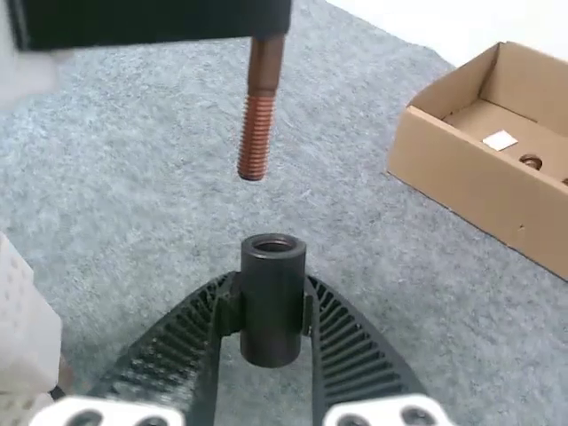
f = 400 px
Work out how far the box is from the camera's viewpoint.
42.0 cm
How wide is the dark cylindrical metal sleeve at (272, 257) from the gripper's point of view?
1.9 cm
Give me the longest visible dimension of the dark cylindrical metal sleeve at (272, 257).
4.2 cm
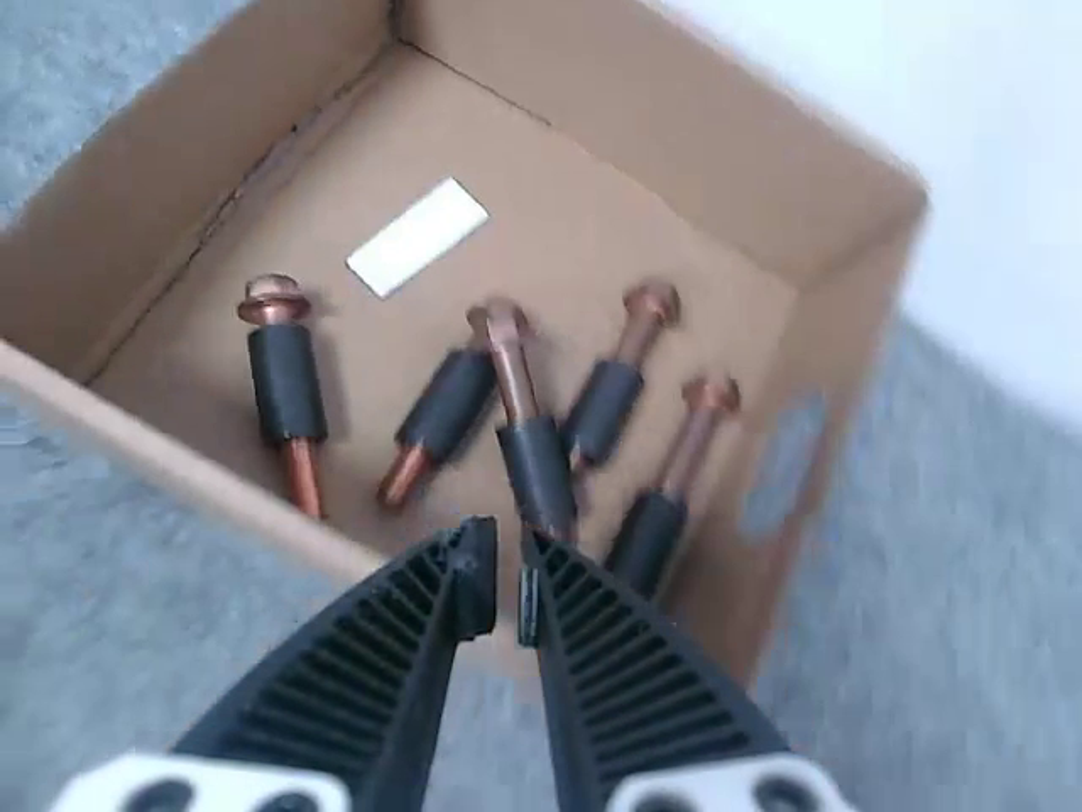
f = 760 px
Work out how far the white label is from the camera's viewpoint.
26.0 cm
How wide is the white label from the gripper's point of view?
1.9 cm
